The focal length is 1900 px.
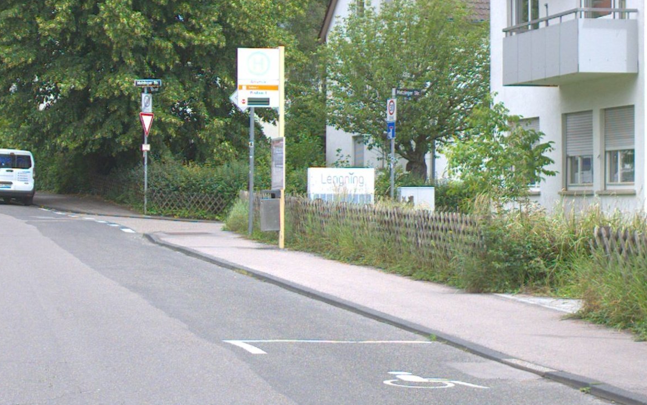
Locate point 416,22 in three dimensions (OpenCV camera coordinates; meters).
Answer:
(2.95, -5.64, 60.13)

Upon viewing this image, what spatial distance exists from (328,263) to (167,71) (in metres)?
32.2

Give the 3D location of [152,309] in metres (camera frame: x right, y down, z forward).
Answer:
(-1.81, 1.13, 20.17)

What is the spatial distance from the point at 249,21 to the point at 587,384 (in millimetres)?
48044

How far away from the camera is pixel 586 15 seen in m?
34.1

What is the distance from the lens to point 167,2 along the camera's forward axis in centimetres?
6069

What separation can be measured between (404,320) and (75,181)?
162ft

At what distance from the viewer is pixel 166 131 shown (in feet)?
194

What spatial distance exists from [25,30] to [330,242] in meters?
31.4

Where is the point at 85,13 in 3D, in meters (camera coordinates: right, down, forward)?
(-7.48, -5.91, 59.59)

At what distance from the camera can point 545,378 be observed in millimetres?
14543

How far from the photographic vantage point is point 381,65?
5993cm

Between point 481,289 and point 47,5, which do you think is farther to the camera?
point 47,5

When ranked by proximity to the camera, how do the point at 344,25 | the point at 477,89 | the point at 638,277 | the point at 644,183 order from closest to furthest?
the point at 638,277 < the point at 644,183 < the point at 477,89 < the point at 344,25

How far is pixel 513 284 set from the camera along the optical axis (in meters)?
22.0

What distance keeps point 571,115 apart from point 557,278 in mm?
16828

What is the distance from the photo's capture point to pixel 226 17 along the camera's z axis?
61.0 meters

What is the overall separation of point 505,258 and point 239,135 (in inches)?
1541

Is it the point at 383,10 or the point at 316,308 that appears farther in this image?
the point at 383,10

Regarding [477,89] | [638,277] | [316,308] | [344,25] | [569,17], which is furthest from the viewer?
[344,25]

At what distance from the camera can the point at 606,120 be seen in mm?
36672

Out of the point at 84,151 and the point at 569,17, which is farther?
the point at 84,151

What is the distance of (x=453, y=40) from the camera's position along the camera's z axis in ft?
196
